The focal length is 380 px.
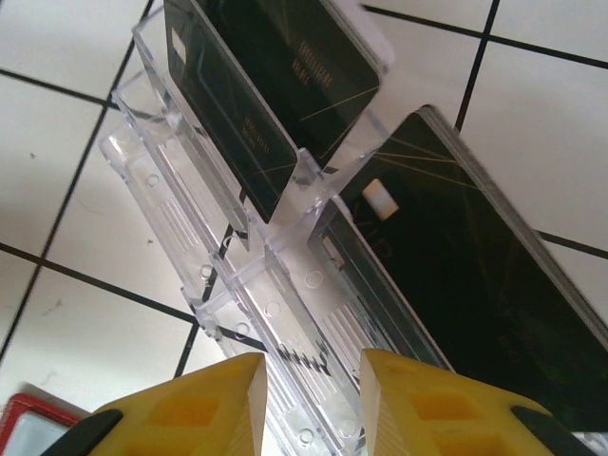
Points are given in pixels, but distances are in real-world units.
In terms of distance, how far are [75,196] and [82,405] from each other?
11.6 cm

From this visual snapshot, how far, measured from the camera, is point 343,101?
10.3 centimetres

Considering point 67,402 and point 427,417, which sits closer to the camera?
point 427,417

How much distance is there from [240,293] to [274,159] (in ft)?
0.324

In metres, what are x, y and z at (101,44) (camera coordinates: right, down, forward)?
(-0.125, -0.116, 0.230)

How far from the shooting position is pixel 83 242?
212mm

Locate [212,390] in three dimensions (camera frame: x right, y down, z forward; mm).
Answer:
(-17, 30, 71)

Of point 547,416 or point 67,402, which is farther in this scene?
point 67,402

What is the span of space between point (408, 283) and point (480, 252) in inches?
1.00

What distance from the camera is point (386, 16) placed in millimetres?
216

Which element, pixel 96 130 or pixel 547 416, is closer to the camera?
pixel 547 416

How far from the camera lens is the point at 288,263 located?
198 millimetres

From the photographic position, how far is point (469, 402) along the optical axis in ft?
0.219

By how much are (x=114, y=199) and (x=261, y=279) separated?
9.8 centimetres

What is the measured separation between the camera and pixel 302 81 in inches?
4.39

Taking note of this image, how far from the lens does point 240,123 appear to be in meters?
0.130

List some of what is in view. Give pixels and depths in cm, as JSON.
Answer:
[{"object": "rack", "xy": [275, 313], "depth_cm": 19.6}]

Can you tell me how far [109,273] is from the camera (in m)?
0.208
